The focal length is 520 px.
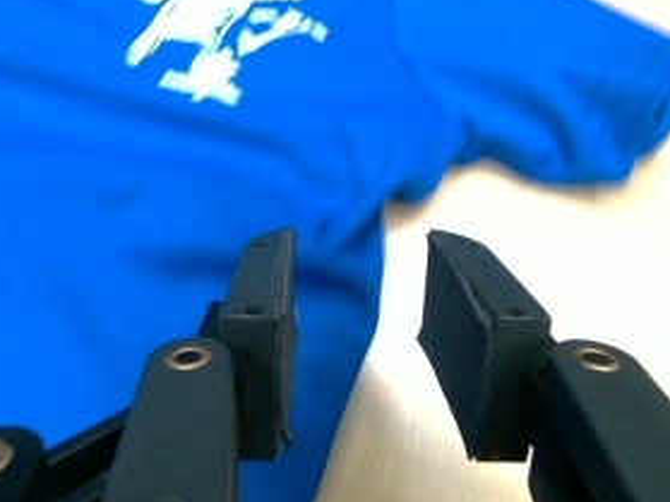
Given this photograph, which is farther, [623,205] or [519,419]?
[623,205]

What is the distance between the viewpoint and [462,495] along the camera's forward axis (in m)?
0.121

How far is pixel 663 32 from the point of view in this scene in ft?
0.658

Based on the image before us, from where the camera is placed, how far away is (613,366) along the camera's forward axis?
0.222 feet

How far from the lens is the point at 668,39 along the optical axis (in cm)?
19.8

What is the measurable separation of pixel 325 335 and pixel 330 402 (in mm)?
16

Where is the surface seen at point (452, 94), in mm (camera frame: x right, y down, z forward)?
(38, -51, 171)

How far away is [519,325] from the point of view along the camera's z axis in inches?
2.76

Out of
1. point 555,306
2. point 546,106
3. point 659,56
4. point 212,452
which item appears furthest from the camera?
point 659,56

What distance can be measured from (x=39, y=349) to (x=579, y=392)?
4.07 inches

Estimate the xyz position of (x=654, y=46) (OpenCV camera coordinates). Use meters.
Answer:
(0.118, -0.076, 0.194)

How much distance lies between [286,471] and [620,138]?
0.480 feet

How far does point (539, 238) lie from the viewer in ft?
0.506

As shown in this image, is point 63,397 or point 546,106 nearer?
point 63,397

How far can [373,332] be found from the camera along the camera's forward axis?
13.4 centimetres

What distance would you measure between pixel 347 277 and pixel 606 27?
150mm

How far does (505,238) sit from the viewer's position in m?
0.153

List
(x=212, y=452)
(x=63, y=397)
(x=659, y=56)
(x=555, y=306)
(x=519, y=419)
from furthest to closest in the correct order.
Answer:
(x=659, y=56), (x=555, y=306), (x=63, y=397), (x=519, y=419), (x=212, y=452)

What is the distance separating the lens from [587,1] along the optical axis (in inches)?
7.97

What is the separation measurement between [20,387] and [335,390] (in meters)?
0.068

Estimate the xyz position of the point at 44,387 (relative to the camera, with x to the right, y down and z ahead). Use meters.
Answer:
(-0.059, 0.028, 0.104)

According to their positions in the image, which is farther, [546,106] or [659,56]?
[659,56]
